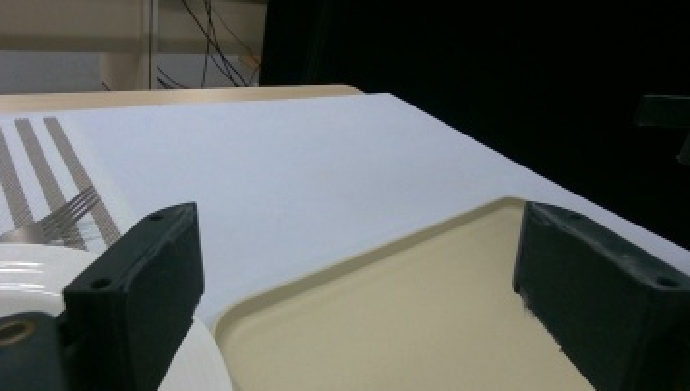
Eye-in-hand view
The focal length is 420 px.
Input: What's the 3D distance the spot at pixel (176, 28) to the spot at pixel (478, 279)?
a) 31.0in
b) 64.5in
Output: b)
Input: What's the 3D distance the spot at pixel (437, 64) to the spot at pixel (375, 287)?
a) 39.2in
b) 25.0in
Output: a)
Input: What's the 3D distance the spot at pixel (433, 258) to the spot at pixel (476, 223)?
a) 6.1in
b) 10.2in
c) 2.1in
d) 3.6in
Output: d)
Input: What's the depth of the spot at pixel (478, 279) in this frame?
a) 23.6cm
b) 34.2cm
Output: b)
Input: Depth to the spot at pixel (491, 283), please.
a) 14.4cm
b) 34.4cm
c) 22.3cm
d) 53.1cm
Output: b)
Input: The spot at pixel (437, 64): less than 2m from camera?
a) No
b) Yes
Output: b)
